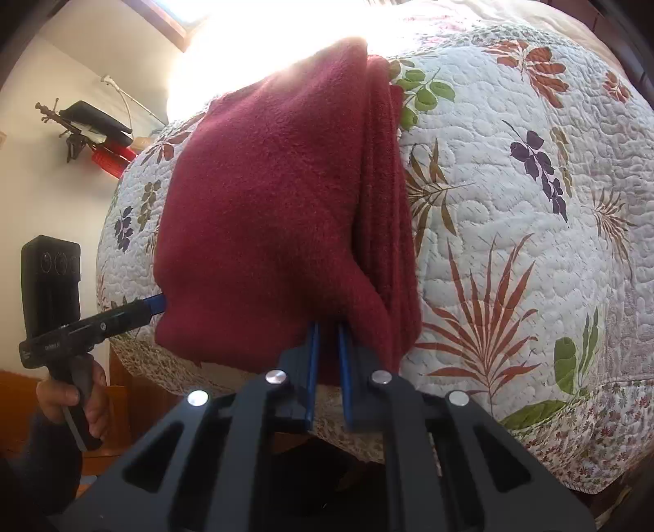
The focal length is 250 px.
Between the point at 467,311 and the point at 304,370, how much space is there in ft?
0.343

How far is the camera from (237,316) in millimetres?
134

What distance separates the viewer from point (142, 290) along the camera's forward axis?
0.322 metres

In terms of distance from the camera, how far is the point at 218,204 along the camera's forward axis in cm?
13.9

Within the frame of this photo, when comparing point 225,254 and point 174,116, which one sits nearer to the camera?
point 225,254

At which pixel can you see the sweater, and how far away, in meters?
[266, 205], 0.121 meters

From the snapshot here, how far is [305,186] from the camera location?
11.5cm

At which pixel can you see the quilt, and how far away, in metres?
(511, 246), 0.132 metres

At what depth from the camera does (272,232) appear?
11.9cm

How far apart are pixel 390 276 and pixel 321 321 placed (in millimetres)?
39

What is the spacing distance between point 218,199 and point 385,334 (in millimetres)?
122

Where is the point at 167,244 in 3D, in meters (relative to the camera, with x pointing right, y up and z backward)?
(-0.127, 0.019, -0.168)

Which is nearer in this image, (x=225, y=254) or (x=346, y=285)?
(x=346, y=285)

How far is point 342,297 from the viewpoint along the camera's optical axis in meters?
0.108

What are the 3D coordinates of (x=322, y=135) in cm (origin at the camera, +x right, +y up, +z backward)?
(-0.3, 6.8, -11.6)

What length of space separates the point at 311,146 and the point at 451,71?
0.606 ft

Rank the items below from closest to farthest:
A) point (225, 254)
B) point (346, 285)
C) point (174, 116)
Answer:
point (346, 285) < point (225, 254) < point (174, 116)

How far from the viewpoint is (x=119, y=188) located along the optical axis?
15.42 inches

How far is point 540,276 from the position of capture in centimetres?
12.4
